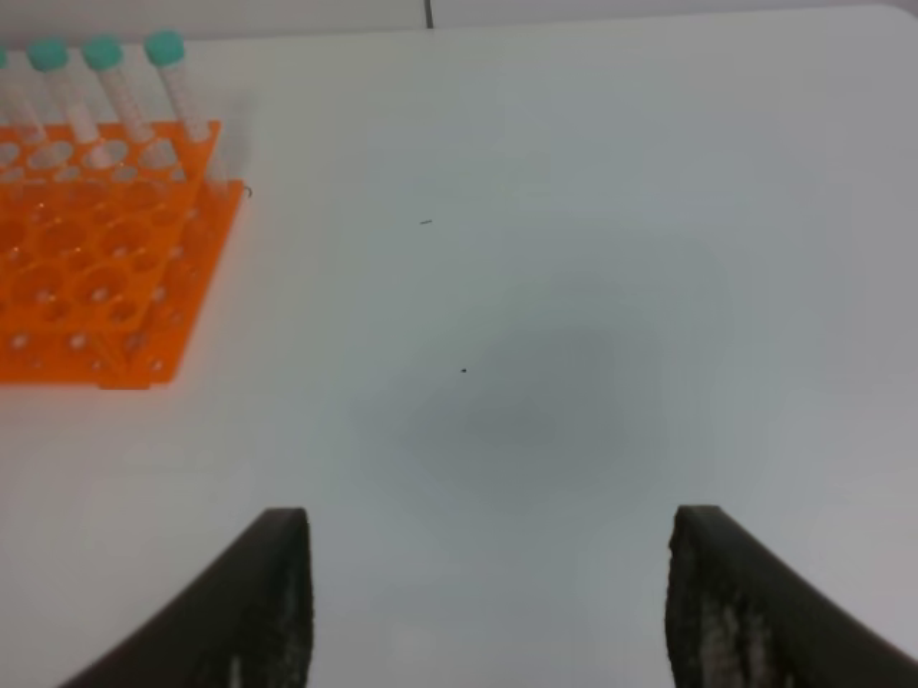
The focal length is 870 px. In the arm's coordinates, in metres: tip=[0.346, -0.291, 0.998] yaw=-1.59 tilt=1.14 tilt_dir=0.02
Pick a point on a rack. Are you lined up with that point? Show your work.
Rack: pixel (88, 285)
Where the gripper would land if lowered vertically: below the image
Gap right in the image ~ -0.201 m
Gap up in the image ~ 0.277 m
Image right, in the arm's axes = (cos(yaw), sin(yaw)) = (cos(-1.59), sin(-1.59)) = (-0.019, -1.000)
Image up, in the arm's axes = (-sin(yaw), cos(yaw)) = (1.000, -0.019)
Move = gap right * image right + gap up * image up = -0.201 * (-0.019, -1.000) + 0.277 * (1.000, -0.019) = (0.281, 0.196) m
New position = tip + move = (0.346, -0.291) + (0.281, 0.196) = (0.627, -0.095) m
Length of the move = sqrt(0.281**2 + 0.196**2) = 0.343 m
Lined up (within 0.02 m)? 0.343 >= 0.02, so no
